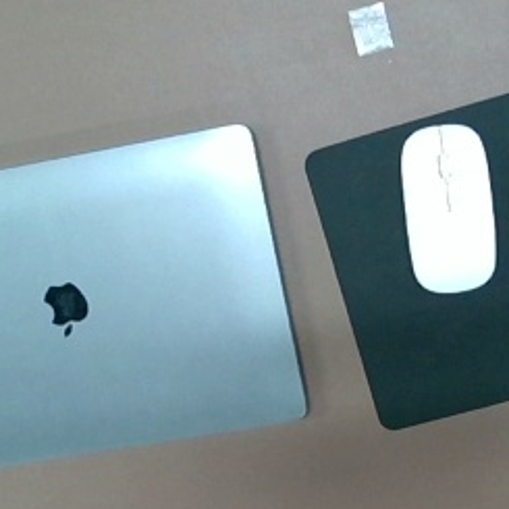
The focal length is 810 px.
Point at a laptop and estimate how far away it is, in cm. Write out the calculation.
Pixel: (71, 306)
Edges: (43, 163), (98, 449)
Size in pixels = sqrt((98 - 43)**2 + (449 - 163)**2) = 291 px
Actual size ~ 20.8 cm
Depth = focal length * actual size / size in pixels = 810 * 20.8 / 291 = 57.9 cm
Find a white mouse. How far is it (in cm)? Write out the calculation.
Pixel: (445, 171)
Edges: (439, 125), (458, 292)
Size in pixels = sqrt((458 - 439)**2 + (292 - 125)**2) = 168 px
Actual size ~ 11.5 cm
Depth = focal length * actual size / size in pixels = 810 * 11.5 / 168 = 55.4 cm
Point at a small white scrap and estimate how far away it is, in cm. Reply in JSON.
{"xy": [372, 36], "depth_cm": 53.2}
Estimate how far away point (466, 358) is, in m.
0.57
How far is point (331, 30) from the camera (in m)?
0.53
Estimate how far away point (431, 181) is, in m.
0.55
